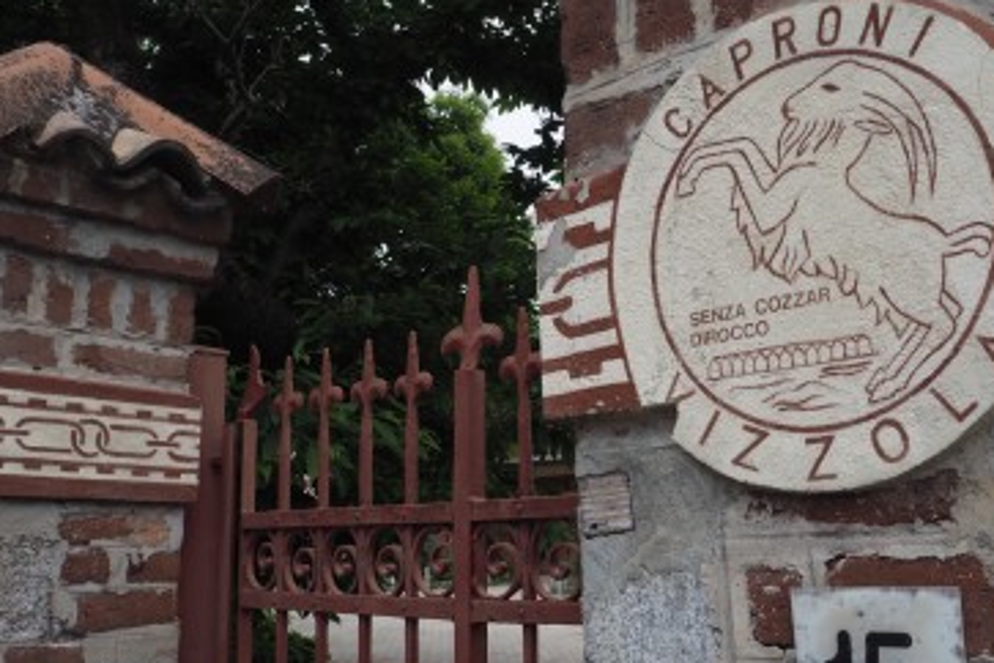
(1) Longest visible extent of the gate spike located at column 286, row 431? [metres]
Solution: 0.21 meters
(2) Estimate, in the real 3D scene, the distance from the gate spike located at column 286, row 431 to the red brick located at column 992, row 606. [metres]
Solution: 1.12 meters
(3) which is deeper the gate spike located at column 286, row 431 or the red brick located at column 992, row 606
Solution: the gate spike
